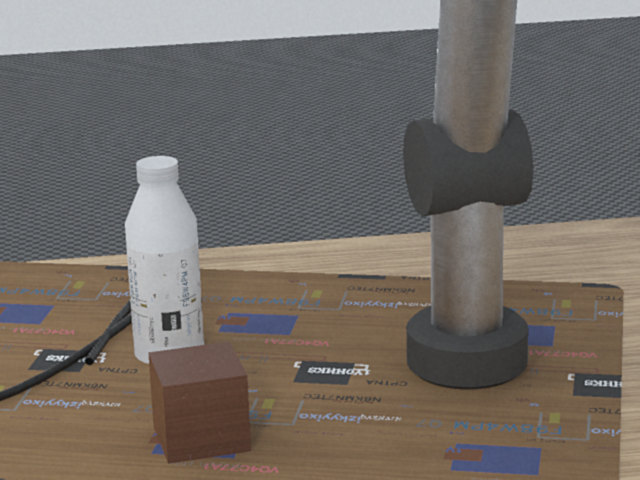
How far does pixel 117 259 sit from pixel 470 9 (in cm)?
48.7

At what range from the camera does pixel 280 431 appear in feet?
3.915

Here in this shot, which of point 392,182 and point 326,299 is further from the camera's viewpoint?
point 392,182

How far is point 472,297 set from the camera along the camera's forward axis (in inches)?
48.65

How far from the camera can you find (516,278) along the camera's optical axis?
4.722 feet

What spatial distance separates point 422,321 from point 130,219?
0.741 feet

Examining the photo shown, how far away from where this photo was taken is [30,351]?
4.361 feet

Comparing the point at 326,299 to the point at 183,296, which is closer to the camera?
the point at 183,296

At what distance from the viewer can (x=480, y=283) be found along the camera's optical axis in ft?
4.043

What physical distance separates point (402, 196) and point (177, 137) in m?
0.801

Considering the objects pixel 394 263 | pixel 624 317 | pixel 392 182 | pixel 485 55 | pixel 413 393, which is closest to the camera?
pixel 485 55

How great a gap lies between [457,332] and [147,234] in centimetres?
23.4

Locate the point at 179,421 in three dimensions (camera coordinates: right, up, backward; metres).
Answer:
(-0.092, -0.119, -1.146)

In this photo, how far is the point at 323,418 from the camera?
1.210 meters

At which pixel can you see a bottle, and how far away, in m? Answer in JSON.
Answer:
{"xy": [163, 262], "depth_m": 1.269}

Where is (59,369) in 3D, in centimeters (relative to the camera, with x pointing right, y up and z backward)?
(-19.2, -9.6, -128.8)

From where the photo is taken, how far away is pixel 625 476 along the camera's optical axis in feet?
3.682

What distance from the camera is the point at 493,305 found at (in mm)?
1244
